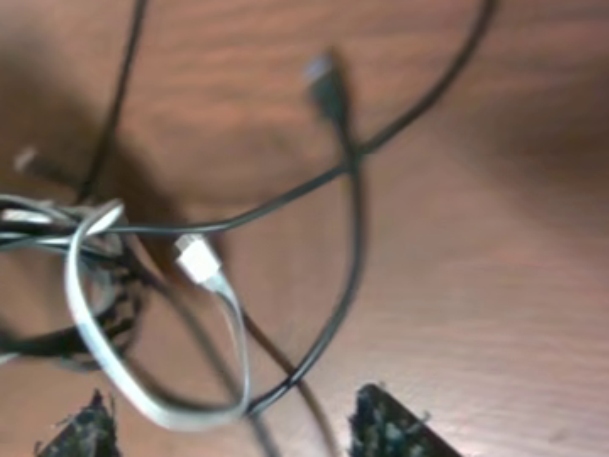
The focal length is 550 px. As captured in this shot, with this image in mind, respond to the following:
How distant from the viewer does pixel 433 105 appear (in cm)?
23.7

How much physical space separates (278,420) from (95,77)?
0.22 m

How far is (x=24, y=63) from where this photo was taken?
350mm

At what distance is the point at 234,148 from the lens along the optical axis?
0.27 meters

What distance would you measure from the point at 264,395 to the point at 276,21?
0.589ft

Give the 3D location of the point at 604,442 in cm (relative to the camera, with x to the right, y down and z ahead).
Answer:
(10.0, 7.2, 20.0)

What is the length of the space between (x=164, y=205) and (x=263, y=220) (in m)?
0.06

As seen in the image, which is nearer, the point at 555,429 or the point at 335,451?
the point at 555,429

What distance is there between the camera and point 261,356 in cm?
25.4

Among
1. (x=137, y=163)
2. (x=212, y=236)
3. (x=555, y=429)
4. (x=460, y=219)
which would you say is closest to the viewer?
(x=555, y=429)

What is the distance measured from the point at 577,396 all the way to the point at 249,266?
0.14m

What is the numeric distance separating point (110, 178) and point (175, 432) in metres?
0.14

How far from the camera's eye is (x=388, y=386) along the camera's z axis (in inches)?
9.06

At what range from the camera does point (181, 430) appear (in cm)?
26.7

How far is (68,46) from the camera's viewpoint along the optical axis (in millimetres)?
333

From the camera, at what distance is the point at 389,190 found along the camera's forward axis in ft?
0.79

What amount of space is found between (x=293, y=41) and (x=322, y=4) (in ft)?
0.07

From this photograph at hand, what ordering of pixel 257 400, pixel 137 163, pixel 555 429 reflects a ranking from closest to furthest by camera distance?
1. pixel 555 429
2. pixel 257 400
3. pixel 137 163

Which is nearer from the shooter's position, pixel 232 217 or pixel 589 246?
pixel 589 246

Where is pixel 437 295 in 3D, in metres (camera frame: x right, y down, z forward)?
(0.051, 0.027, 0.227)

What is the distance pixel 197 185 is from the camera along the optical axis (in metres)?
0.28

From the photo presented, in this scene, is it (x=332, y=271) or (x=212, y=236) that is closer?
(x=332, y=271)

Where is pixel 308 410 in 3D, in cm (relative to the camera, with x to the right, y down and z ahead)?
(0.1, 8.0, 24.2)
